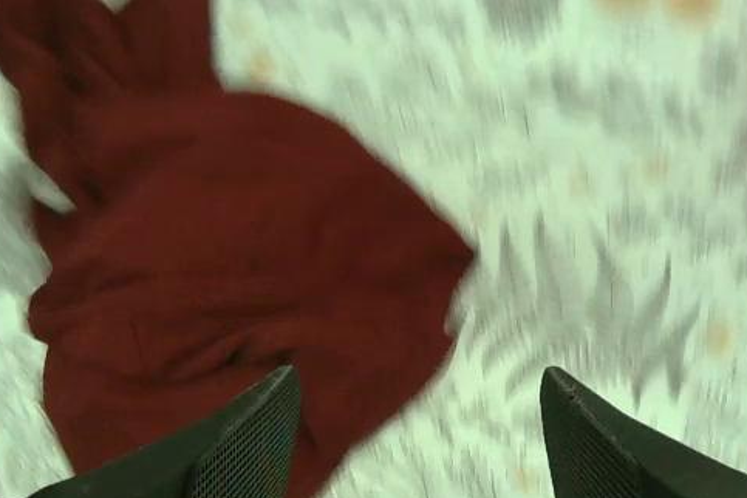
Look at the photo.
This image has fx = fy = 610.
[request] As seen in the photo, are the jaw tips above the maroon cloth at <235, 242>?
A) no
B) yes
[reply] A
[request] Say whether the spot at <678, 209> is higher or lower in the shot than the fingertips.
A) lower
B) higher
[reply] B
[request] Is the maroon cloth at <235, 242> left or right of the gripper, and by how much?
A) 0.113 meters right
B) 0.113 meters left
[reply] B
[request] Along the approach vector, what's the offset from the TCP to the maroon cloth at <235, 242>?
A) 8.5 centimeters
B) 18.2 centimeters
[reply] B
